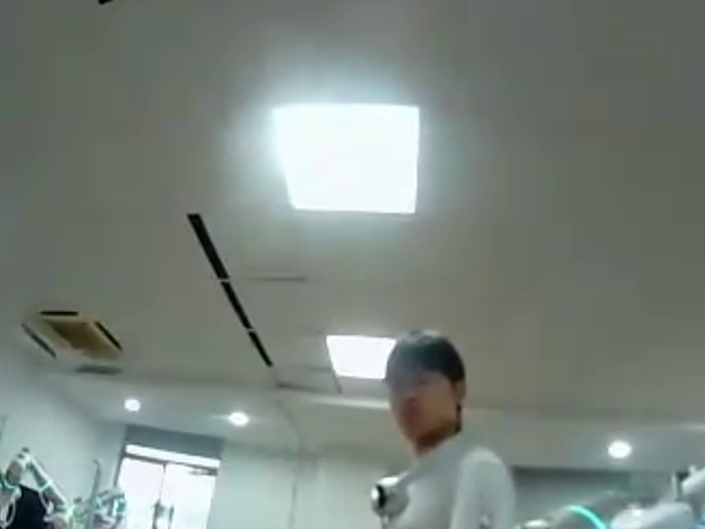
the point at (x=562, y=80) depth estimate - 1.5 meters
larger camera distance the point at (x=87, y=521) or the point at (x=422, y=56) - the point at (x=87, y=521)
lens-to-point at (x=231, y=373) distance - 3.9 meters
